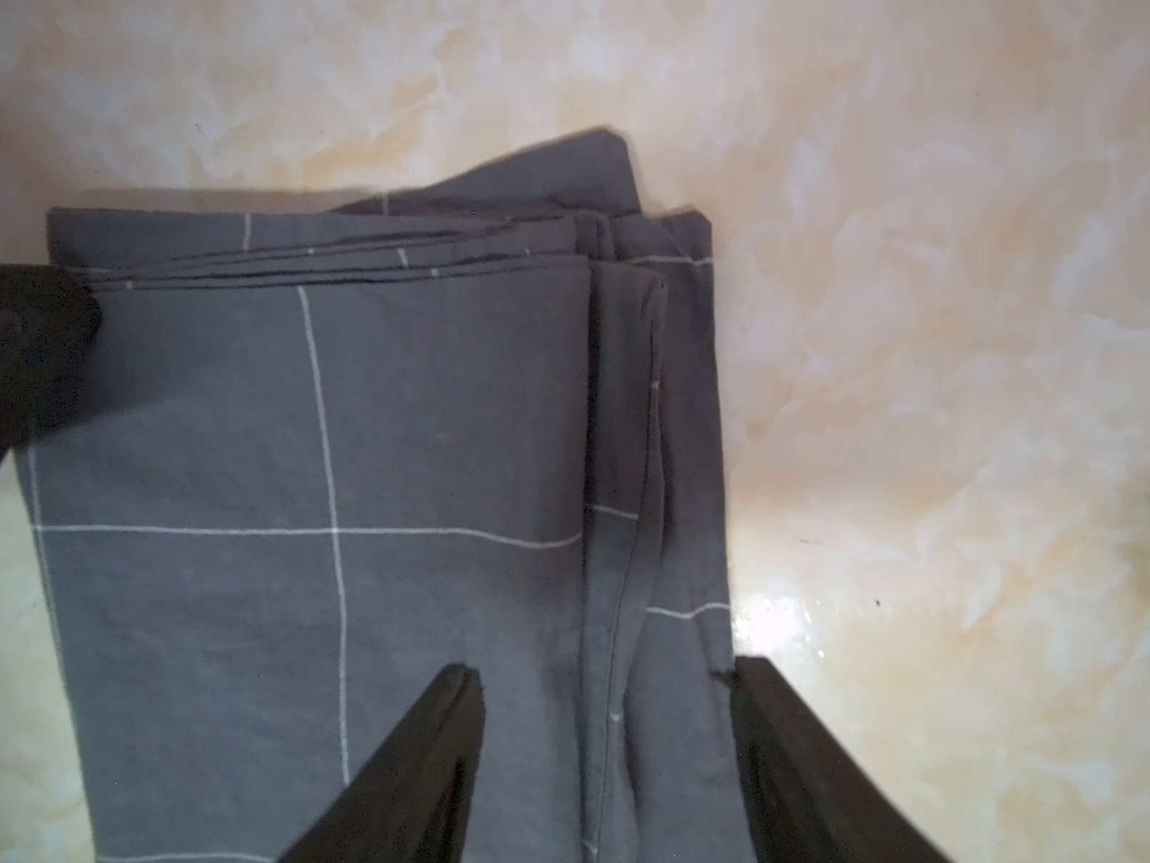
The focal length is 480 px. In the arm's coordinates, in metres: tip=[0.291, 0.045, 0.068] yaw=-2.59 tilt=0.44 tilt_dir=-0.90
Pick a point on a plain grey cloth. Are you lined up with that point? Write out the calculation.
Plain grey cloth: at (373, 459)
Spot straight below the gripper: (607, 604)
Gap right in the image: about -0.065 m
Gap up in the image: about 0.041 m
Image right, in the arm's axes = (cos(yaw), sin(yaw)) = (cos(-2.59), sin(-2.59)) = (-0.852, -0.524)
Image up, in the arm's axes = (-sin(yaw), cos(yaw)) = (0.524, -0.852)
Move = gap right * image right + gap up * image up = -0.065 * (-0.852, -0.524) + 0.041 * (0.524, -0.852) = (0.077, -0.001) m
Goal = tip + move = (0.291, 0.045) + (0.077, -0.001) = (0.368, 0.044) m
Length of the move = sqrt(0.077^2 + (-0.001)^2) = 0.077 m
Lined up (within 0.02 m)? 0.077 >= 0.02, so no
